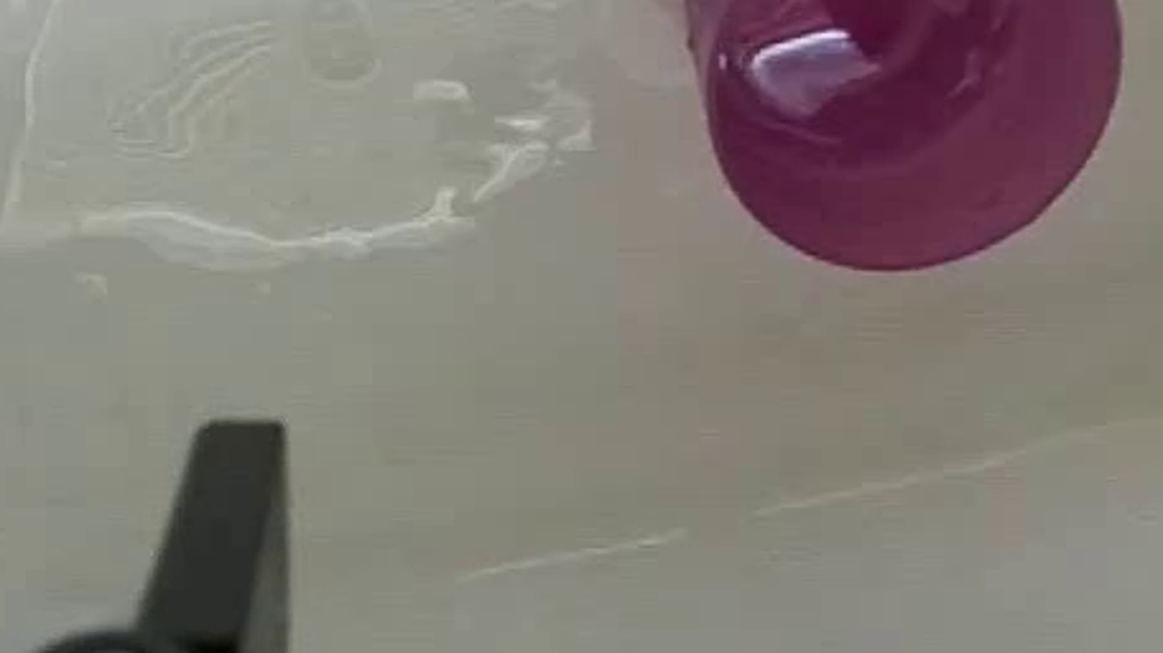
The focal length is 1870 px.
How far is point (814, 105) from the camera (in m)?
0.411
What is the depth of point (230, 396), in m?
0.454
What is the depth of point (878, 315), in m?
0.453
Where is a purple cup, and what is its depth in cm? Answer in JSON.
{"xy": [906, 44], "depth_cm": 40.7}
